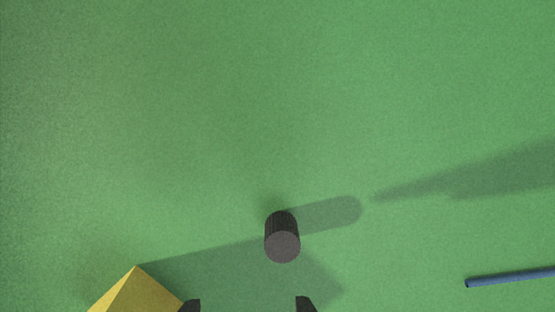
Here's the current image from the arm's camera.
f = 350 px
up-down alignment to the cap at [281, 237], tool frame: Up 0.8 cm
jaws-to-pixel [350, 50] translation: Right 4.2 cm, up 8.3 cm, forward 5.0 cm
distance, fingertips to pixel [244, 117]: 7.4 cm
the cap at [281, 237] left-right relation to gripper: Right
